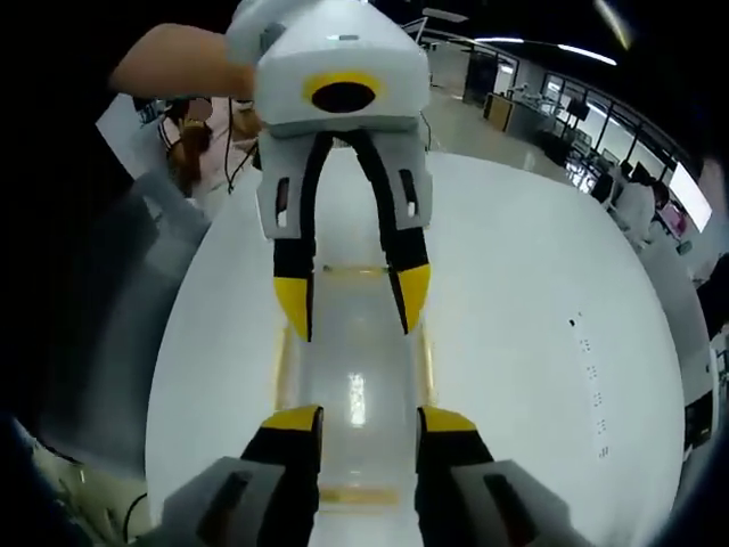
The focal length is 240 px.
point-to-point distance the spot at pixel column 291, row 97–the spot at pixel column 230, row 277 (centimetres) ... 27
point-to-point distance the spot at pixel column 235, row 422–the spot at pixel column 212, row 390 (centimetres) ... 5
point-to-point distance the spot at pixel column 482, row 173–the spot at pixel column 510, row 397 (centimetres) ... 51
range to the spot at pixel column 505, row 120 (centimetres) ... 298
the spot at pixel column 235, row 422 camera depth (centimetres) ... 19
